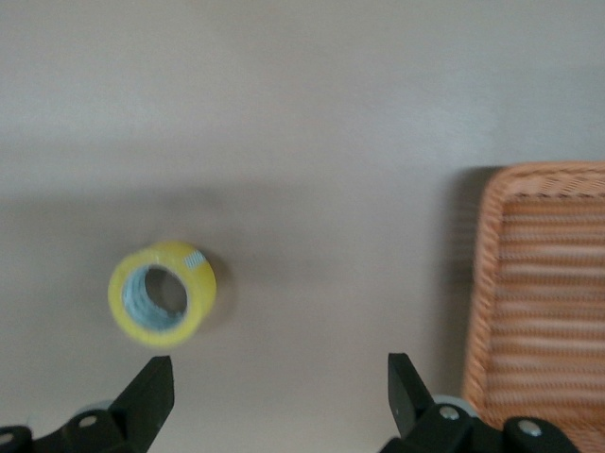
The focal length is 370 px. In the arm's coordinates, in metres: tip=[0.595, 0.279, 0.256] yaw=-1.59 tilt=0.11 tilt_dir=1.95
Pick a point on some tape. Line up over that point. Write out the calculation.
Tape: pixel (156, 326)
Spot straight below the gripper: (315, 245)
Gap right in the picture ≈ -0.173 m
Gap up in the picture ≈ -0.083 m
Picture right, in the arm's axes = (cos(yaw), sin(yaw)) = (cos(-1.59), sin(-1.59)) = (-0.019, -1.000)
Picture up, in the arm's axes = (-sin(yaw), cos(yaw)) = (1.000, -0.019)
Move = gap right * picture right + gap up * picture up = -0.173 * (-0.019, -1.000) + (-0.083) * (1.000, -0.019) = (-0.080, 0.175) m
New position = tip + move = (0.595, 0.279) + (-0.080, 0.175) = (0.515, 0.454) m
Distance to move = sqrt((-0.080)^2 + 0.175^2) = 0.192 m
Lined up already (within 0.02 m)? 0.192 >= 0.02, so no
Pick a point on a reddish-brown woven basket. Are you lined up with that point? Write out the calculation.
Reddish-brown woven basket: pixel (536, 334)
Spot straight below the gripper: (315, 245)
Gap right in the picture ≈ 0.246 m
Gap up in the picture ≈ -0.099 m
Picture right, in the arm's axes = (cos(yaw), sin(yaw)) = (cos(-1.59), sin(-1.59)) = (-0.019, -1.000)
Picture up, in the arm's axes = (-sin(yaw), cos(yaw)) = (1.000, -0.019)
Move = gap right * picture right + gap up * picture up = 0.246 * (-0.019, -1.000) + (-0.099) * (1.000, -0.019) = (-0.104, -0.244) m
New position = tip + move = (0.595, 0.279) + (-0.104, -0.244) = (0.491, 0.035) m
Distance to move = sqrt((-0.104)^2 + (-0.244)^2) = 0.265 m
Lined up (within 0.02 m)? 0.265 >= 0.02, so no
